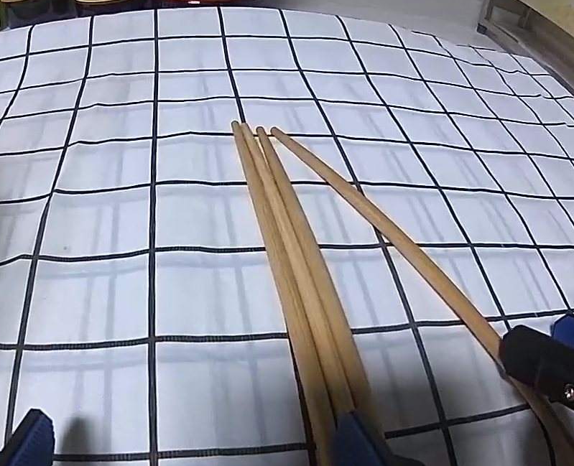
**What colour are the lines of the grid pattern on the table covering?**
Black

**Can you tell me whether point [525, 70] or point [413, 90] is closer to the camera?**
That's point [413, 90].

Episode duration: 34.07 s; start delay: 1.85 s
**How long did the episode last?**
The episode lasted 34.07 s.

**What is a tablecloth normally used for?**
A tablecloth is normally used to cover and protect a table.

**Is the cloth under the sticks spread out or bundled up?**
The cloth is spread out flat.

